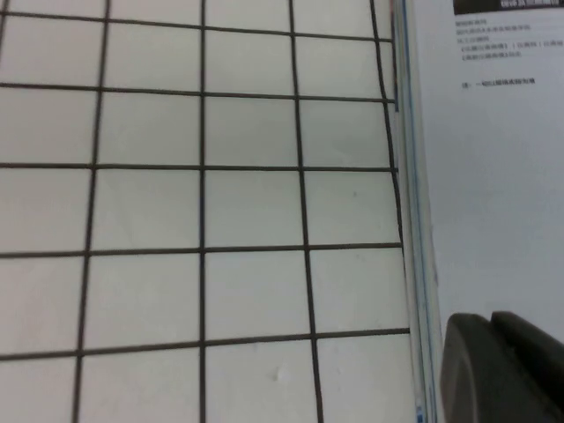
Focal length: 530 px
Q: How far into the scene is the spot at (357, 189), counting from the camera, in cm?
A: approximately 30.1 cm
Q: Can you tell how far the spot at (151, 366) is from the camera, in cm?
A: approximately 24.4 cm
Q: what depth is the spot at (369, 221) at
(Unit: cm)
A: approximately 29.4 cm
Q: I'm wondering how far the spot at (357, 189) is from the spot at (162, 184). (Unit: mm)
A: approximately 108 mm
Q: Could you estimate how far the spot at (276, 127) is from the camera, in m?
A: approximately 0.308 m
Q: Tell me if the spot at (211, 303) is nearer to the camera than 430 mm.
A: yes
